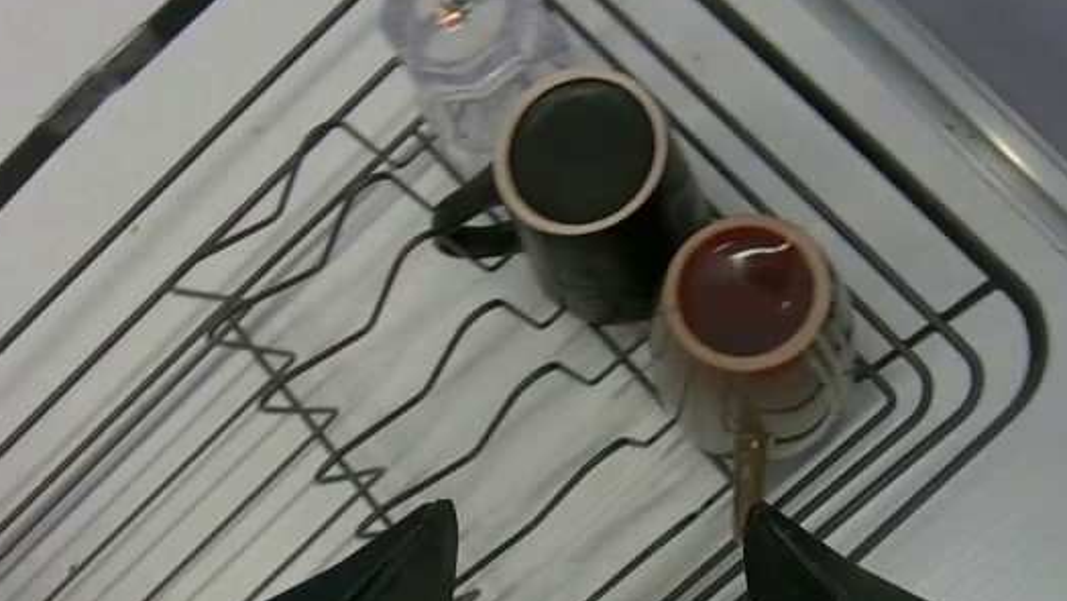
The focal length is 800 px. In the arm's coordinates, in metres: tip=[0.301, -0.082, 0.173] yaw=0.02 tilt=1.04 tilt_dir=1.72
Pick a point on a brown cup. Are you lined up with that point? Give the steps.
Brown cup: at (750, 298)
Going straight down, the gripper lands at: (694, 520)
Gap right in the picture ≈ 0.027 m
Gap up in the picture ≈ 0.053 m
Picture right, in the arm's axes = (cos(yaw), sin(yaw)) = (cos(0.02), sin(0.02)) = (1.000, 0.020)
Picture up, in the arm's axes = (-sin(yaw), cos(yaw)) = (-0.020, 1.000)
Move = gap right * picture right + gap up * picture up = 0.027 * (1.000, 0.020) + 0.053 * (-0.020, 1.000) = (0.026, 0.054) m
Target = tip + move = (0.301, -0.082) + (0.026, 0.054) = (0.327, -0.028) m
Distance to move = sqrt(0.026^2 + 0.054^2) = 0.060 m
Lined up (within 0.02 m)? 0.060 >= 0.02, so no
